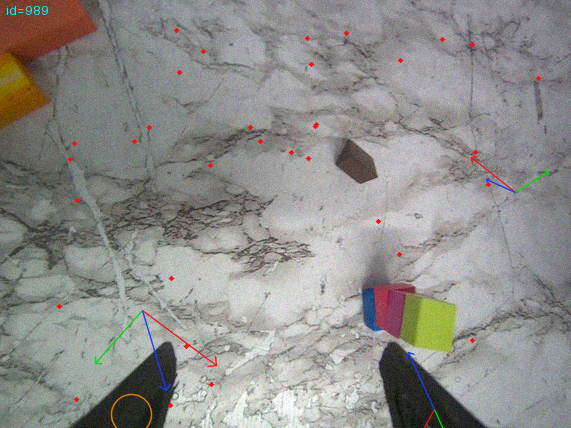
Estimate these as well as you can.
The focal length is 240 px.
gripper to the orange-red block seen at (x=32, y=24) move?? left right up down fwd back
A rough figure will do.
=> Left: 16 centimetres, then up: 12 centimetres, then forward: 14 centimetres.
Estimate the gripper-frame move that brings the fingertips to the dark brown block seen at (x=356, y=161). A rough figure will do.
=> Right: 7 centimetres, then up: 4 centimetres, then forward: 13 centimetres.
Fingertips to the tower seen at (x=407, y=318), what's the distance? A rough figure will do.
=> 12 centimetres.
